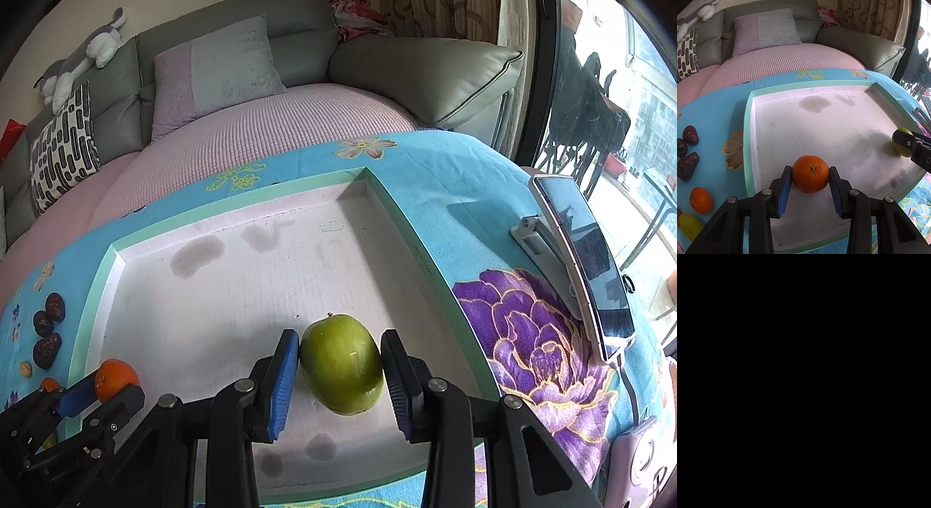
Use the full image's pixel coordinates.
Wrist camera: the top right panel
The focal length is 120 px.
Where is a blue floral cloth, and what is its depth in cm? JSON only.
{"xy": [715, 121], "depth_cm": 17.8}
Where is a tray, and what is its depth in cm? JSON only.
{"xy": [748, 137], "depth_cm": 13.2}
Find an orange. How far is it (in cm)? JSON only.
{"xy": [810, 174], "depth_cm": 10.2}
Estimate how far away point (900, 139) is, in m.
0.138
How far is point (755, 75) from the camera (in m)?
0.306
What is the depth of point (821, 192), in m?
0.124
